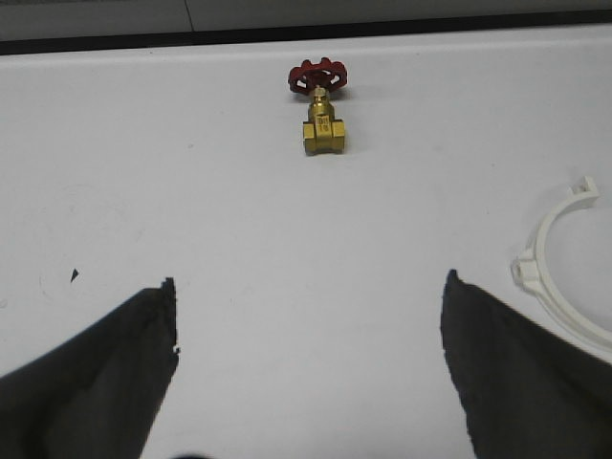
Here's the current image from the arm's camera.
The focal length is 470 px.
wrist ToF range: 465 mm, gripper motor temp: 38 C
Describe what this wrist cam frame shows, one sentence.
A white tabletop with a small red-handled brass valve near the far edge, a curved white part at the right, and dark blurry gripper fingers in the foreground.
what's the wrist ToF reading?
465 mm
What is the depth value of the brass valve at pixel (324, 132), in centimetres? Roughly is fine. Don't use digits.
Thirty-nine centimetres
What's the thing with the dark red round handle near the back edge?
It's a small brass gate valve.
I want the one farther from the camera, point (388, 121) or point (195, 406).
Point (388, 121)
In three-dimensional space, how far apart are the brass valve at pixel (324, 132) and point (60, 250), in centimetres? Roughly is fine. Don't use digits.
Twenty-three centimetres
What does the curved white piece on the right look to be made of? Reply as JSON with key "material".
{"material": "plastic"}
